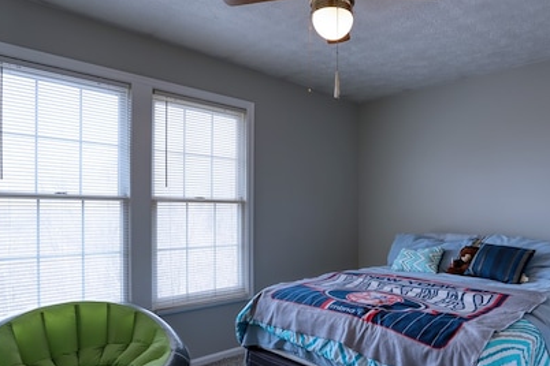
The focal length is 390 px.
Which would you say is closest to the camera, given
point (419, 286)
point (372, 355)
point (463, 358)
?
point (463, 358)

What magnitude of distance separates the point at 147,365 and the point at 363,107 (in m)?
3.70

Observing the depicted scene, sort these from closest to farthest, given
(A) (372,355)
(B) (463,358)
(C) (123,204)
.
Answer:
(B) (463,358), (A) (372,355), (C) (123,204)

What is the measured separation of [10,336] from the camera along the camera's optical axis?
7.89ft

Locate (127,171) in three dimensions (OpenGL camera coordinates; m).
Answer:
(-1.07, 0.07, -3.17)

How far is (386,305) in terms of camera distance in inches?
80.5

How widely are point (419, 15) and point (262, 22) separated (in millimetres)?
1088

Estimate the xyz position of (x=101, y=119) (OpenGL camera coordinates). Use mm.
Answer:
(-1212, 436, -3113)

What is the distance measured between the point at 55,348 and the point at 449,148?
3695 mm

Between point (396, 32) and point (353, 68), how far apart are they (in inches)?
31.2

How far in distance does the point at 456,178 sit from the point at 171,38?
2.88 m

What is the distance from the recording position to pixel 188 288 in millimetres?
3402

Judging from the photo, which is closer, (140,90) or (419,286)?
(419,286)

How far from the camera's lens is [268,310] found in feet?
8.07

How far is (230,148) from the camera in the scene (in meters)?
3.75

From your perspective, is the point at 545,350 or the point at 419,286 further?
the point at 419,286

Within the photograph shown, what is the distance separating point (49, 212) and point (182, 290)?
1.12 metres

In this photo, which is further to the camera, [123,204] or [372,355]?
[123,204]

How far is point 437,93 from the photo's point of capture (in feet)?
13.2

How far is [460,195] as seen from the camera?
375 centimetres

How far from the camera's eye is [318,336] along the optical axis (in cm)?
207

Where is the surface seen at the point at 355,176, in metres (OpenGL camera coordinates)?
(1.00, 0.07, -4.74)

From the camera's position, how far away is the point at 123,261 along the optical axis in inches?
123
